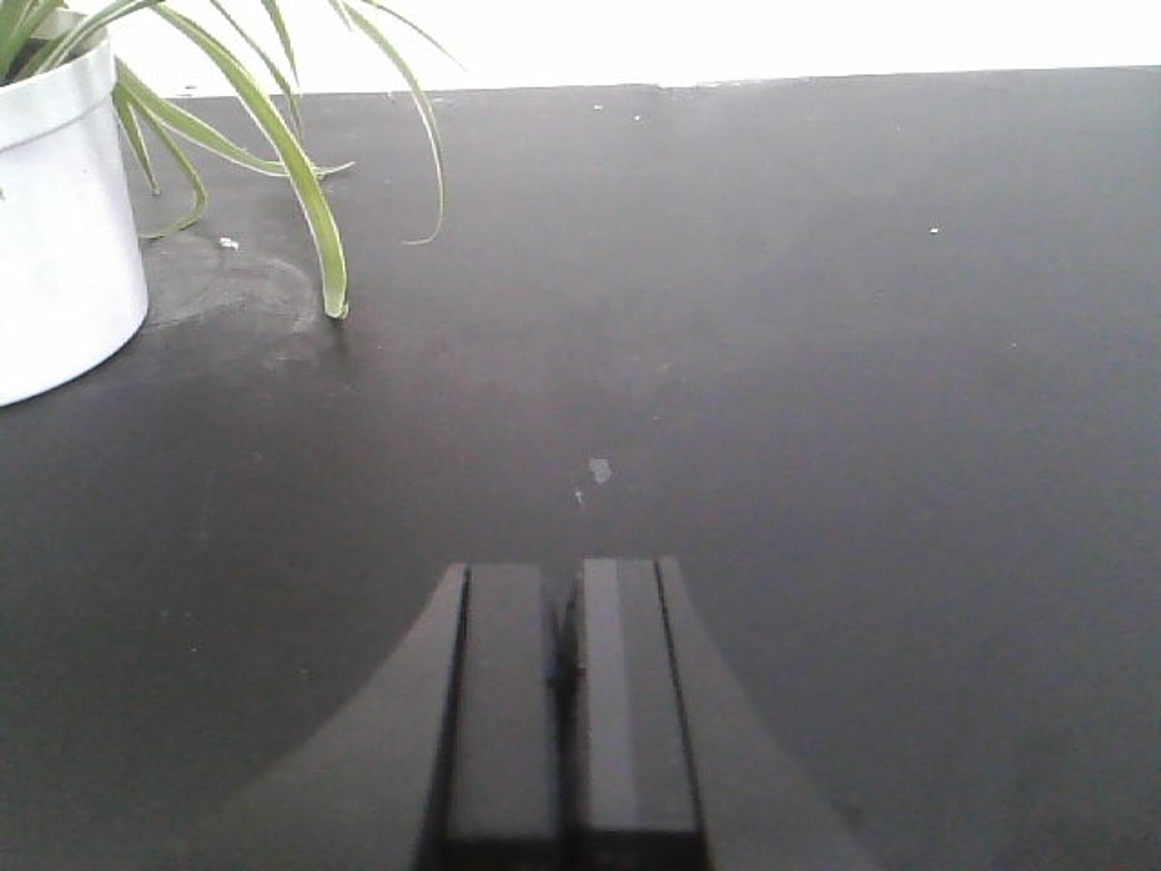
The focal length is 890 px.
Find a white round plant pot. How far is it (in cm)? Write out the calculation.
Pixel: (75, 303)
Edge pixels: (73, 60), (73, 376)
Size in pixels = 376 - 60 = 316 px
Actual size: about 13.5 cm
Distance = focal length * actual size / size in pixels = 890 * 13.5 / 316 = 38.0 cm
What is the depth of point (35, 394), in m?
0.392
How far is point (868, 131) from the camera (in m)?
0.624
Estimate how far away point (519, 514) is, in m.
0.324
